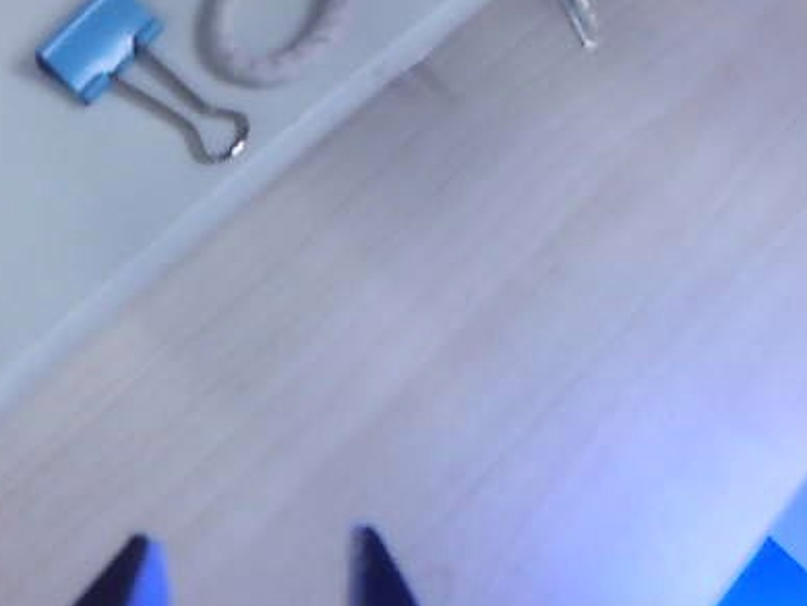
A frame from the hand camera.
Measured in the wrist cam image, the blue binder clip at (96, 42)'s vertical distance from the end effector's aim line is 0.5 centimeters up.
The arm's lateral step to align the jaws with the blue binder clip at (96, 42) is 4.9 centimeters to the left.
